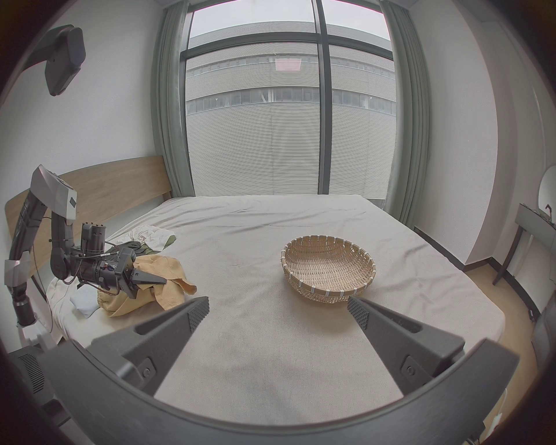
1. am i right that the spot at pixel column 331, row 256 is further from camera than the spot at pixel column 226, row 150
Return a boolean.
False
2. How far back from the lens is the spot at pixel column 390, row 301, in meters?
0.3 metres.
3. Say the depth of the spot at pixel column 173, row 157. Use meters.
1.2 metres.
4. how much deeper in the frame is the spot at pixel column 323, row 129 than the spot at pixel column 312, row 322
Use meters.
0.9 metres.
5. Find the depth of the spot at pixel column 212, row 174. Use meters.
1.4 metres.
6. What is the Euclidean distance between the spot at pixel column 226, row 150 and the spot at pixel column 390, row 301, in meters?
1.6 metres.
